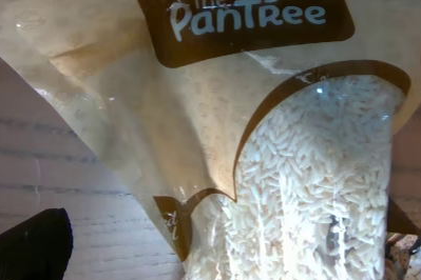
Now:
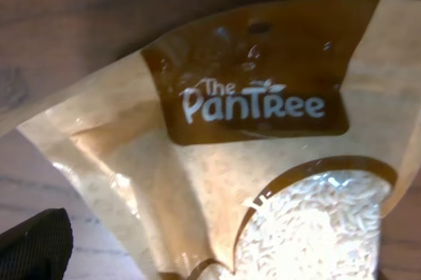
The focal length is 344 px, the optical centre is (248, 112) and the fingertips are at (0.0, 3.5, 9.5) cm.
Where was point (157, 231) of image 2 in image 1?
[148, 153]
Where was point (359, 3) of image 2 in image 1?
out of view
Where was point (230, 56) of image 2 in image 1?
out of view
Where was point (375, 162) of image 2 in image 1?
[384, 66]
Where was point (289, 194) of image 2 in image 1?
[290, 106]
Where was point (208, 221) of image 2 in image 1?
[205, 148]
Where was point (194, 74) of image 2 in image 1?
out of view
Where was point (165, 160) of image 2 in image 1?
[154, 83]
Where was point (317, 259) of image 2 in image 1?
[323, 177]
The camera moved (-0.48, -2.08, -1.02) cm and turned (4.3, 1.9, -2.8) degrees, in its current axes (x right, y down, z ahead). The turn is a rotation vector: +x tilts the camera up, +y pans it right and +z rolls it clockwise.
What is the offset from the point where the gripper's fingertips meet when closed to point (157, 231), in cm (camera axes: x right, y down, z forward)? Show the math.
In image 1: (148, 153)
Lens distortion: small
Without the rotation = (148, 153) rotated by (-4.3, -1.9, 2.8) degrees = (132, 175)
Disparity in y = 175 - 231 = -56 px
Pixels from centre = 175 - 112 = 63 px
Depth = (focal length · move down - pixels from centre · move ahead) / disparity = (344 · (-2.08) - 63 · (-1.02)) / (-56) = (-715.52 - (-64.26)) / (-56) = -651.26 / (-56) = 11.6 cm
Right of the camera = (x - centre x) · depth / focal length = (157 - 248) · 11.6 / 344 = -3.1 cm
Down from the camera = (y - centre y) · depth / focal length = (231 - 112) · 11.6 / 344 = 4.0 cm
From the fingertips = (right, down, depth) - fingertips = (-3.1, 4.0, 11.6) - (0.0, 3.5, 9.5) = (-3.1, 0.5, 2.1) cm
Between the fingers? no
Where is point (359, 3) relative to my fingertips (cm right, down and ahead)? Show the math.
In image 1: out of view, so can't triangulate
Depth ≈ 9.6 cm
Right of the camera = (x - centre x) · depth / focal length = (359 - 248) · 9.6 / 344 = 3.1 cm
Down from the camera = (y - centre y) · depth / focal length = (3 - 112) · 9.6 / 344 = -3.0 cm
From the fingertips = (right, down, depth) - fingertips = (3.1, -3.0, 9.6) - (0.0, 3.5, 9.5) = (3.1, -6.5, 0.1) cm
Between the fingers? no
